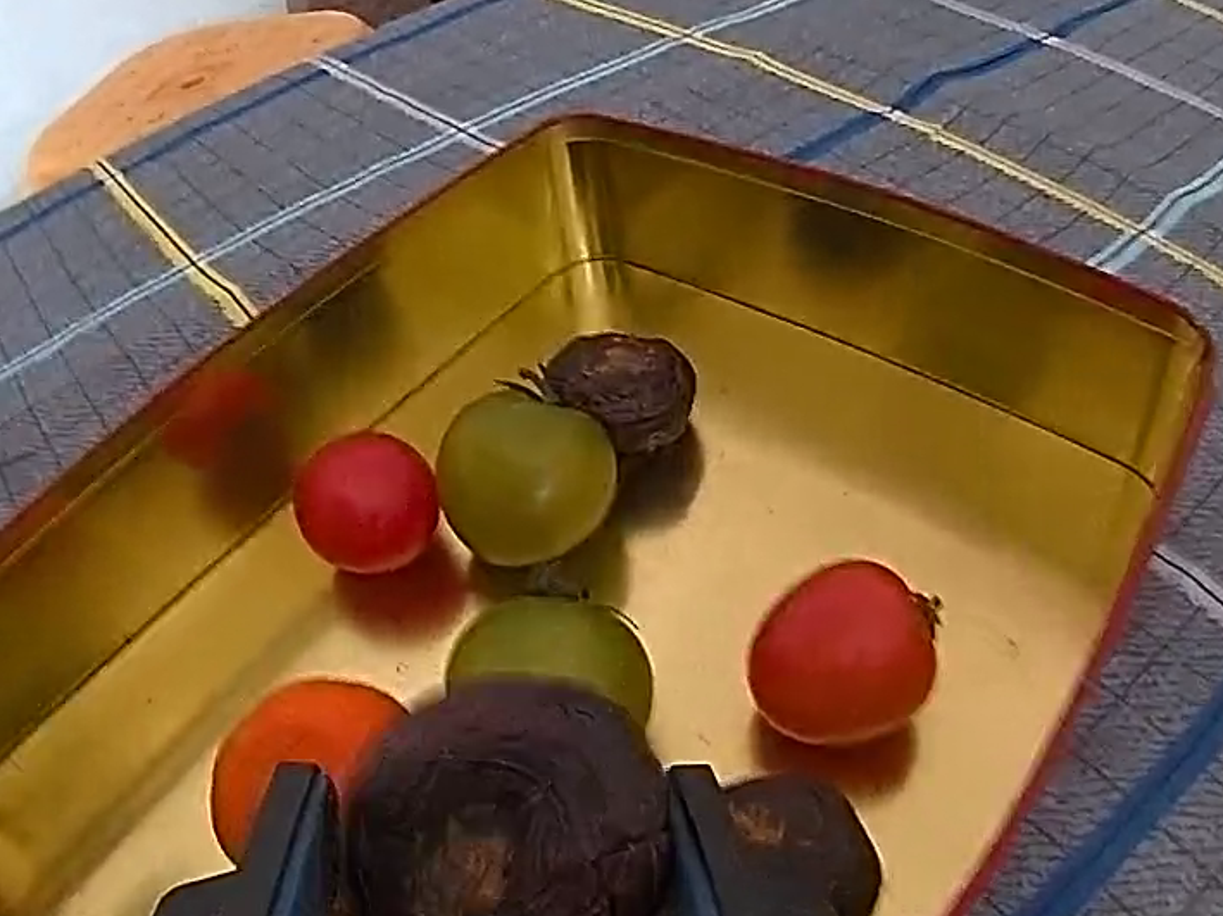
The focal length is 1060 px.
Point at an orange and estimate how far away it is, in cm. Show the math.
Pixel: (325, 718)
Edge pixels: (211, 798), (391, 697)
Apparent span = √((391 − 211)² + (798 − 697)²) = 206 px
Real span ≈ 3.6 cm
Distance = focal length × real span ÷ apparent span = 1060 × 3.6 ÷ 206 = 18.5 cm
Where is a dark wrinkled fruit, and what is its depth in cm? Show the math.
Pixel: (508, 818)
Edge pixels: (346, 867), (668, 841)
Apparent span = √((668 − 346)² + (867 − 841)²) = 323 px
Real span ≈ 3.3 cm
Distance = focal length × real span ÷ apparent span = 1060 × 3.3 ÷ 323 = 10.8 cm
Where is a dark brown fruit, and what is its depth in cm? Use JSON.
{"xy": [804, 818], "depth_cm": 15.2}
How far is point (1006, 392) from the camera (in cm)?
21.6
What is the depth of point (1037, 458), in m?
0.215
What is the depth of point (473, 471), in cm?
21.4
